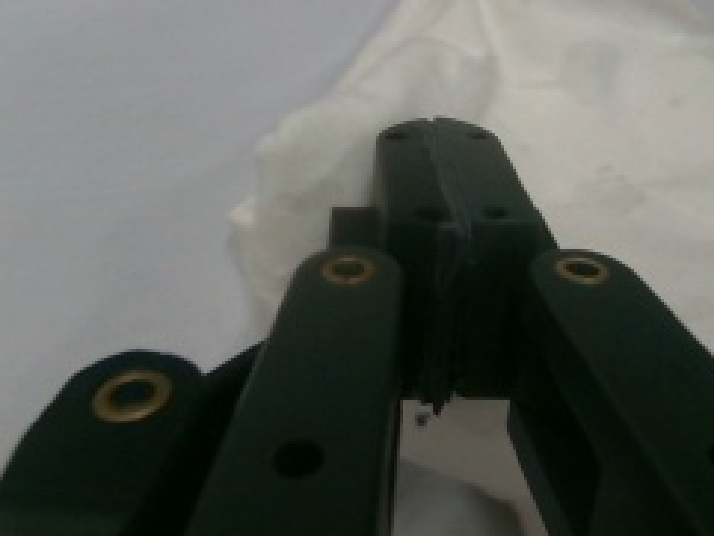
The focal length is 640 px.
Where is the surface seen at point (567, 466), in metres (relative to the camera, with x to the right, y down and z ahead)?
(0.025, 0.023, 0.076)

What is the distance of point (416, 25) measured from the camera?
152mm

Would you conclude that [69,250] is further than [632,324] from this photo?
Yes

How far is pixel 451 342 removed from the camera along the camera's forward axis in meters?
0.09

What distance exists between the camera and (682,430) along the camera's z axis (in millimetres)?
56

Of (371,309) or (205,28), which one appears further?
(205,28)

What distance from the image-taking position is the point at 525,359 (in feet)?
0.28

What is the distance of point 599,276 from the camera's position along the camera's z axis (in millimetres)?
78

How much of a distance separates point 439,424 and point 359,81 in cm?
7.4

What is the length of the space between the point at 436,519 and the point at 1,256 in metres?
0.10

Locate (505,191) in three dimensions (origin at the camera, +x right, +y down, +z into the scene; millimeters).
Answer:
(22, -11, 93)

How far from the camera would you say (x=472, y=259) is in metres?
0.09

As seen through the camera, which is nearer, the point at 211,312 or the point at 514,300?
the point at 514,300

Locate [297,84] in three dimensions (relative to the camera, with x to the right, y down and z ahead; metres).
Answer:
(-0.014, -0.043, 0.147)

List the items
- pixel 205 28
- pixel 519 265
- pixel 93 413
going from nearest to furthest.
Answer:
1. pixel 93 413
2. pixel 519 265
3. pixel 205 28

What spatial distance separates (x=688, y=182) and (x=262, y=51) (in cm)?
10.1

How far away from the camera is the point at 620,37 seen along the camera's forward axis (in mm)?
147

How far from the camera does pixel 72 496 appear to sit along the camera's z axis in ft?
0.18

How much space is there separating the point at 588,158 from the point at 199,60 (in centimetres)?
9.0

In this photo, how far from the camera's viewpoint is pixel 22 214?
13.1 centimetres

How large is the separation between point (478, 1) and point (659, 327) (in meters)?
0.10

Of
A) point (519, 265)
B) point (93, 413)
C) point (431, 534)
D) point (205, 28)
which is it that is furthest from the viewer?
point (205, 28)

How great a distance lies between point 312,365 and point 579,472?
1.37 inches
